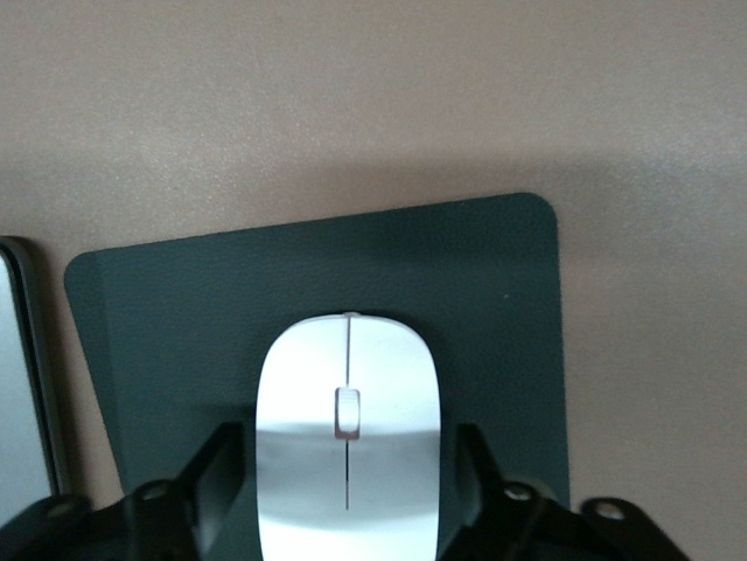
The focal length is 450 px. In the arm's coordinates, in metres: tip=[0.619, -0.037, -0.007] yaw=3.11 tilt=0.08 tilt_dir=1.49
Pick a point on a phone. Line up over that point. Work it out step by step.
Phone: at (32, 458)
Where the gripper would land: (348, 456)
Offset right in the picture ~ -0.104 m
Offset up in the picture ~ 0.009 m
Picture right, in the arm's axes = (cos(yaw), sin(yaw)) = (cos(3.11), sin(3.11)) = (-1.000, 0.032)
Picture up, in the arm's axes = (-sin(yaw), cos(yaw)) = (-0.032, -1.000)
Move = offset right * picture right + offset up * picture up = -0.104 * (-1.000, 0.032) + 0.009 * (-0.032, -1.000) = (0.104, -0.012) m
Target = tip + move = (0.619, -0.037) + (0.104, -0.012) = (0.723, -0.049) m
Distance to move = sqrt(0.104**2 + (-0.012)**2) = 0.105 m
Already lined up (within 0.02 m)? 0.105 >= 0.02, so no
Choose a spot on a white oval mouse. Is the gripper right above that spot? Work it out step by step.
White oval mouse: at (348, 408)
Where the gripper would land: (348, 456)
Offset right in the picture ~ 0.003 m
Offset up in the picture ~ 0.029 m
Picture right, in the arm's axes = (cos(yaw), sin(yaw)) = (cos(3.11), sin(3.11)) = (-1.000, 0.032)
Picture up, in the arm's axes = (-sin(yaw), cos(yaw)) = (-0.032, -1.000)
Move = offset right * picture right + offset up * picture up = 0.003 * (-1.000, 0.032) + 0.029 * (-0.032, -1.000) = (-0.004, -0.029) m
Target = tip + move = (0.619, -0.037) + (-0.004, -0.029) = (0.615, -0.066) m
Distance to move = sqrt((-0.004)**2 + (-0.029)**2) = 0.029 m
Lined up (within 0.02 m)? 0.029 >= 0.02, so no
